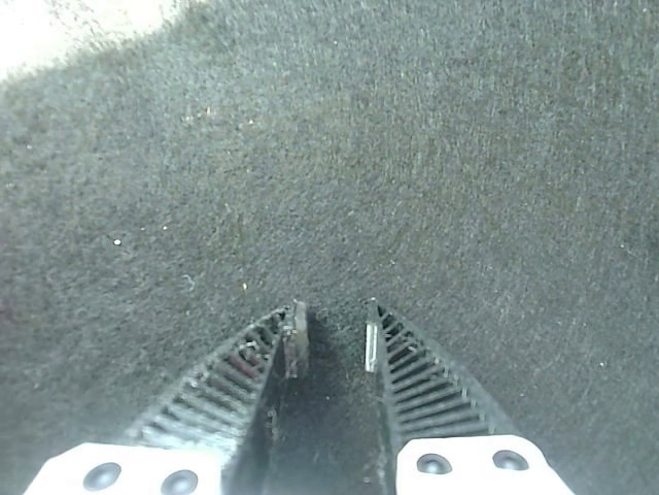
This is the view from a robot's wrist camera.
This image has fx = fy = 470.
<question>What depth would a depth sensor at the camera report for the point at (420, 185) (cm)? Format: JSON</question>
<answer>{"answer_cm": 13.8}</answer>
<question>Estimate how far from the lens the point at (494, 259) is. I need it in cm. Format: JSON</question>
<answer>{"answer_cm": 14.3}</answer>
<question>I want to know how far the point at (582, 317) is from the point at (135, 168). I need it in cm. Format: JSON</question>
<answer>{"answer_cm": 13.9}</answer>
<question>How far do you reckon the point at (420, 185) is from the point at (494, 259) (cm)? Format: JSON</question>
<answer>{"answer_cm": 3.3}</answer>
